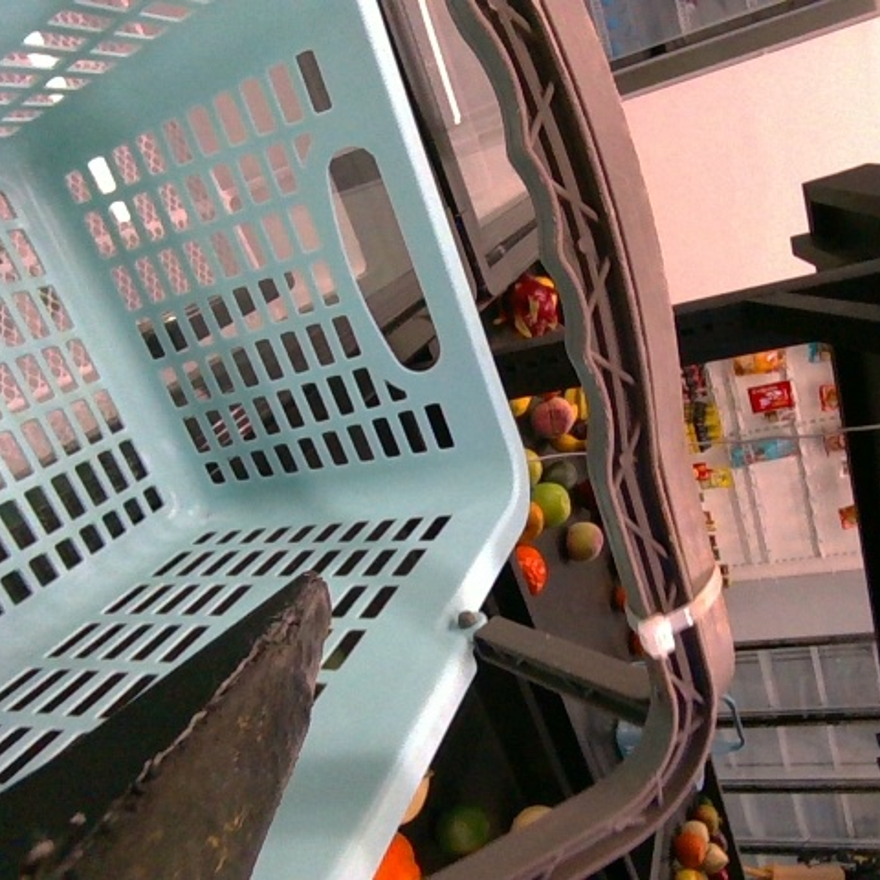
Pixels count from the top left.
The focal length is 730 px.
- L/R of the teal basket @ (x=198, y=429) w.r.t. gripper: left
- the teal basket z-depth: 16.0 in
